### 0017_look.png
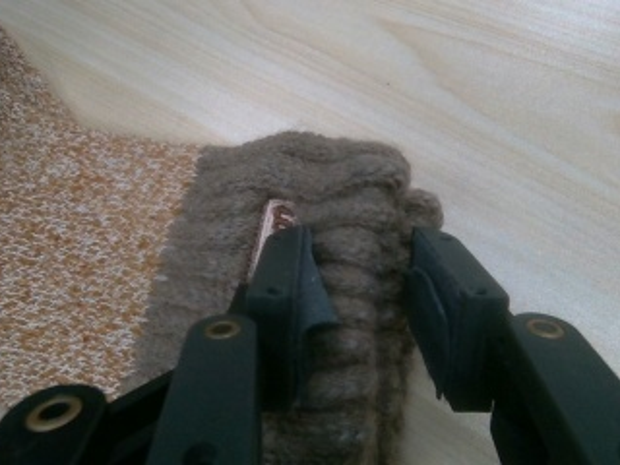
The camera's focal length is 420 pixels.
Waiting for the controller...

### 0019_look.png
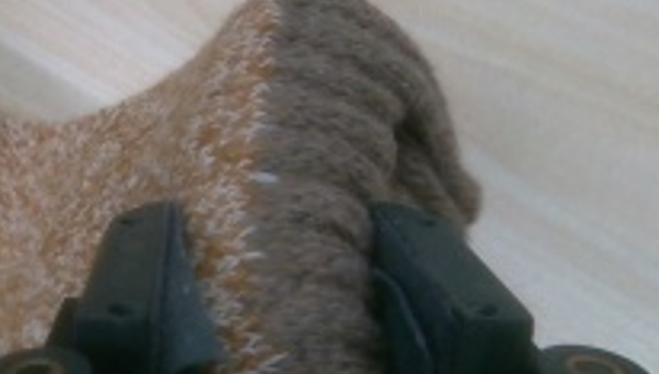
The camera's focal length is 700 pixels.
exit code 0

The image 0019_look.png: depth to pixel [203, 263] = 0.090 meters
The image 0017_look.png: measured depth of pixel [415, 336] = 0.088 meters
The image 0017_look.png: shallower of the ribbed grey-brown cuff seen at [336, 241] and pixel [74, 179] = the ribbed grey-brown cuff seen at [336, 241]
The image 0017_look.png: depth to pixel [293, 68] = 0.160 meters
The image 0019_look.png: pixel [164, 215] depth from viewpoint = 0.095 meters
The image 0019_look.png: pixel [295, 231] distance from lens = 0.092 meters
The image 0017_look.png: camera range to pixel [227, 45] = 0.170 meters
